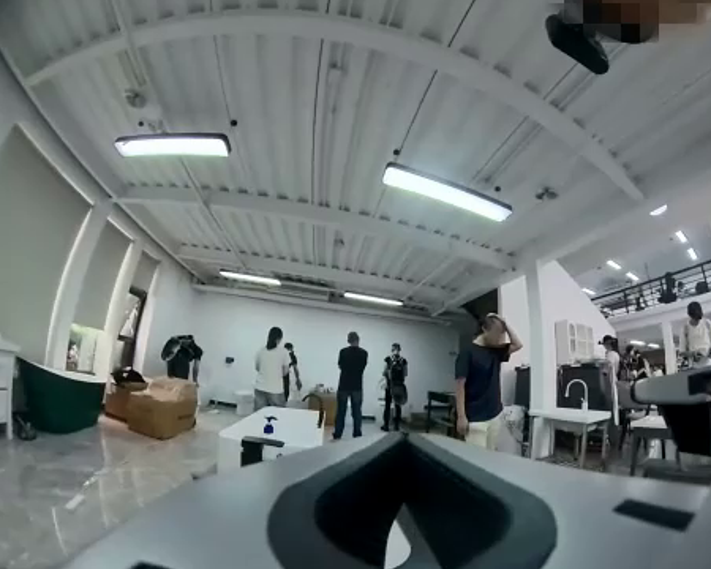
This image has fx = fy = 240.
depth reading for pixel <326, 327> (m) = 5.06
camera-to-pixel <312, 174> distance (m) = 2.36
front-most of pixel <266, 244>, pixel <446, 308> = pixel <266, 244>
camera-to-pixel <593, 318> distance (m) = 3.39
